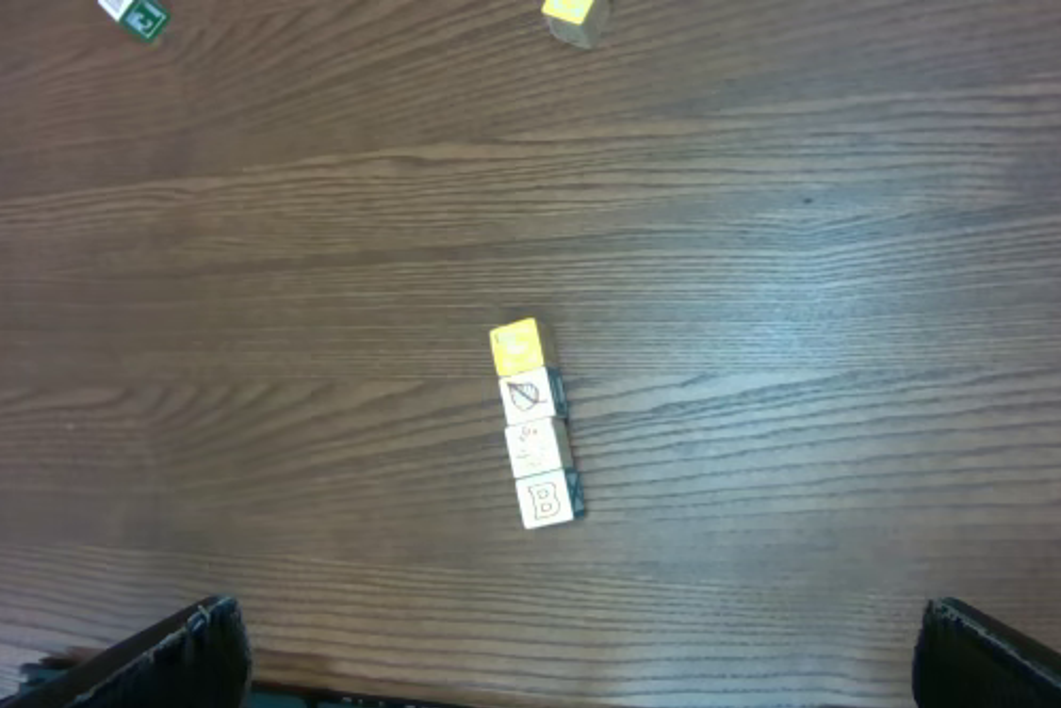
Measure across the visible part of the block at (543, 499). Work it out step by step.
Real size ~ 3.5 cm
Edges: (521, 504), (580, 492)
Apparent size = sqrt((580 - 521)**2 + (504 - 492)**2) = 60 px
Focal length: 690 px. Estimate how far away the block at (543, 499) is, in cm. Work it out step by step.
Distance = focal length * real size / apparent size = 690 * 3.5 / 60 = 40.2 cm
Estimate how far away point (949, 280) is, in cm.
38.1
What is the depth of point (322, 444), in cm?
47.7
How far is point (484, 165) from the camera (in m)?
0.464
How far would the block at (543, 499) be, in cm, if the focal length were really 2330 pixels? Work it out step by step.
Distance = focal length * real size / apparent size = 2330 * 3.5 / 60 = 135.9 cm
